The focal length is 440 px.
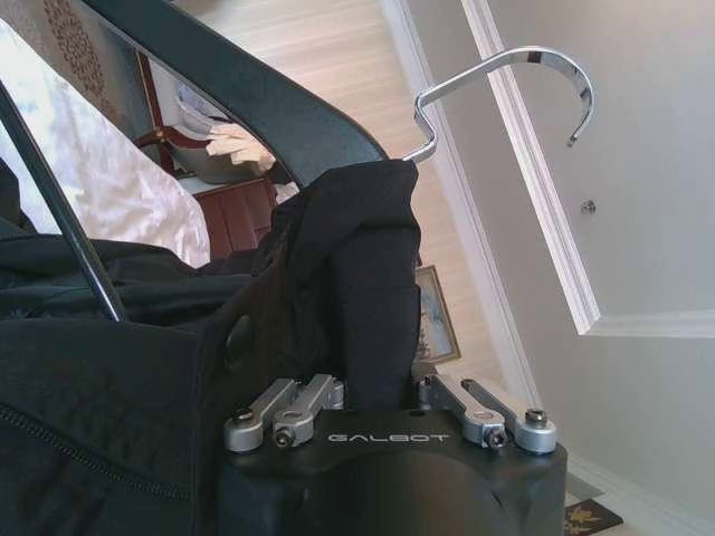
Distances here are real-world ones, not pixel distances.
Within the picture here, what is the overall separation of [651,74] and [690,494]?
2.052 metres

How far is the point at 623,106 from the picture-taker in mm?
2062

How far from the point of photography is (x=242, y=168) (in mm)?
3304

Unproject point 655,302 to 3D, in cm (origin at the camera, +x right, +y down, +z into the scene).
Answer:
(155.5, 16.0, 222.3)

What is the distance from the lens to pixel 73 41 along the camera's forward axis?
259.5 centimetres

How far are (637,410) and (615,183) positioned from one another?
1259mm

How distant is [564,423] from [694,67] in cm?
253.0

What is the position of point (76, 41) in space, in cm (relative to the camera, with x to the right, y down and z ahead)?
(-168.6, -140.4, 265.1)

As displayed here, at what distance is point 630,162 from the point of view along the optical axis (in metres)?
2.121

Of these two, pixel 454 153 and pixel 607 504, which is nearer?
pixel 607 504

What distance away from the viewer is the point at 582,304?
9.082 feet

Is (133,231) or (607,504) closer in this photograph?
(133,231)

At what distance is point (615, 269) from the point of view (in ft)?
8.050

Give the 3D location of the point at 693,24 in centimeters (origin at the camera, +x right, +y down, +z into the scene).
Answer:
(128.8, -93.5, 164.4)

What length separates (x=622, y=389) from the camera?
2490 millimetres

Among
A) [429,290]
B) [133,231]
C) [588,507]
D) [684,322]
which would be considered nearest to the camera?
[133,231]

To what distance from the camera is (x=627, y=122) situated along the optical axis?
2067 millimetres

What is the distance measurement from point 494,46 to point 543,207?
45.38 inches

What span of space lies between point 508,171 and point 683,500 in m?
2.165

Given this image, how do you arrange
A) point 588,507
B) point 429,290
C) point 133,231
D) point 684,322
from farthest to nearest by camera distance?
point 429,290 > point 588,507 > point 684,322 > point 133,231

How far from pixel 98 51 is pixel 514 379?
4.006m

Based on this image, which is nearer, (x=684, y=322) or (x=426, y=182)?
(x=684, y=322)

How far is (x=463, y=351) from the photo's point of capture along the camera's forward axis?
370.8 cm
